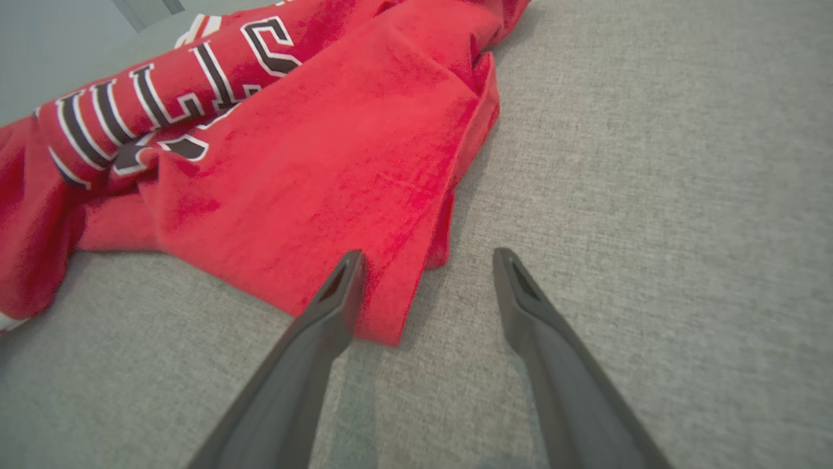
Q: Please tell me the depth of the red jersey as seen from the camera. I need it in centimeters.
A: 14.4 cm
